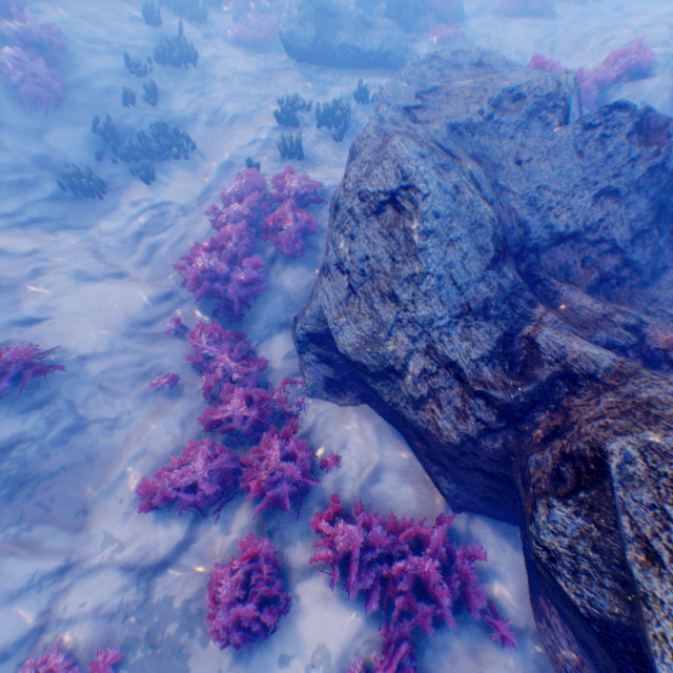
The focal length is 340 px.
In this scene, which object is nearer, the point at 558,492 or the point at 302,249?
the point at 558,492

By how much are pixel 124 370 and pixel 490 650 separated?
24.2 ft

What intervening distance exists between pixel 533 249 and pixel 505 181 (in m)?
1.39

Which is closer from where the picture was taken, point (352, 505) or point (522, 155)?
point (352, 505)

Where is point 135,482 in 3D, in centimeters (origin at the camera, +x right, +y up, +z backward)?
(-343, -248, -574)

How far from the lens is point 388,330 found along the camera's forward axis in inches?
202

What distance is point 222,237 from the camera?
806 cm

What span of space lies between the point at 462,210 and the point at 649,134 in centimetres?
372

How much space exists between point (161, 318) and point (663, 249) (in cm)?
975

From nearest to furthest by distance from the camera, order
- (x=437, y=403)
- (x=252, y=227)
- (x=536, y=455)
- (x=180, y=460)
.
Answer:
(x=536, y=455)
(x=437, y=403)
(x=180, y=460)
(x=252, y=227)

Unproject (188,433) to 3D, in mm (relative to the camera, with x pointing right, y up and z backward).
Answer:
(-2778, -1829, -6328)

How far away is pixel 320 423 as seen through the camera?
20.7ft

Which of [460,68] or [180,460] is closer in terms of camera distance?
[180,460]

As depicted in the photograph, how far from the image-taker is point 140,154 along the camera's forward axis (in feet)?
34.8

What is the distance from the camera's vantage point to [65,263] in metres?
8.01

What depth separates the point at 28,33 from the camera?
9.58 metres

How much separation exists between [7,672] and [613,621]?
7157 millimetres

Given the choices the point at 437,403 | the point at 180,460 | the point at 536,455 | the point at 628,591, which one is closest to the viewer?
the point at 628,591

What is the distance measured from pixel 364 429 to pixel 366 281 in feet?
8.86

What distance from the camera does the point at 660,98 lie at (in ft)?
28.5

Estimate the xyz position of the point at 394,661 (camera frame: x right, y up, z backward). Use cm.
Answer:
(65, -365, -377)

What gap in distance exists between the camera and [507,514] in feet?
16.6

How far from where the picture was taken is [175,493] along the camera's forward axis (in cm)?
519
